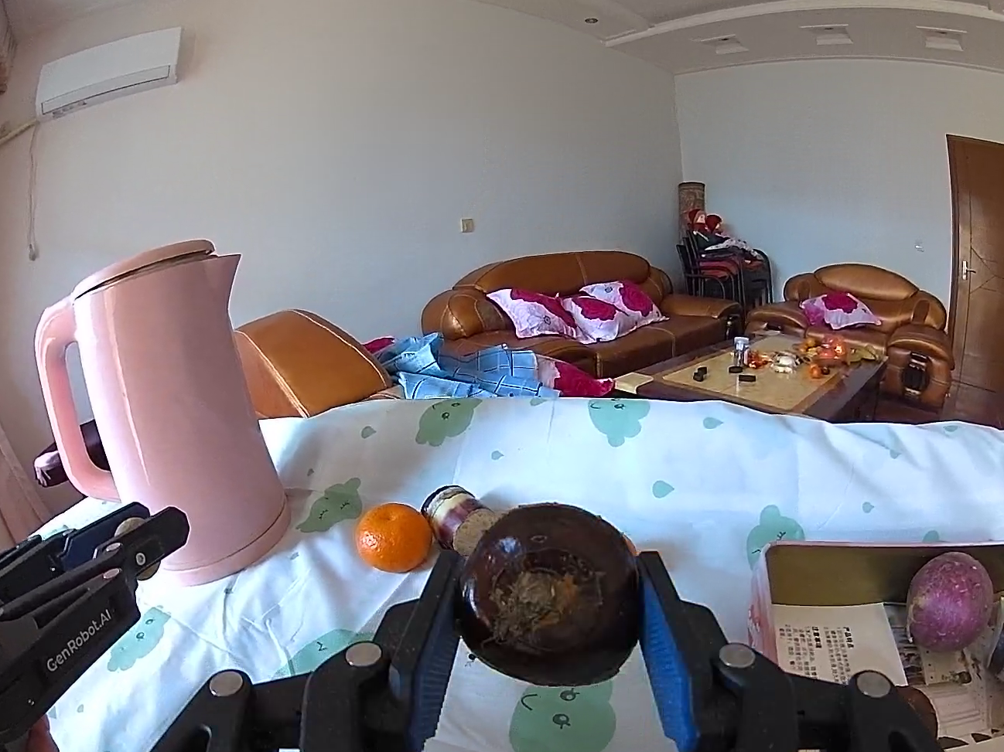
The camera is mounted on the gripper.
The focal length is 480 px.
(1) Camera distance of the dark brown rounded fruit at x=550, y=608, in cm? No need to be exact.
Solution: It's 9 centimetres away.
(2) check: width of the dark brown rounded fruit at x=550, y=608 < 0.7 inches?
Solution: No.
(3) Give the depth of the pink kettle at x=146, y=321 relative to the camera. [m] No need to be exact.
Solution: The depth is 0.21 metres.
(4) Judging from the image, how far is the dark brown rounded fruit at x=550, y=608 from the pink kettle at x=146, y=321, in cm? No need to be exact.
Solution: Roughly 29 centimetres in a straight line.
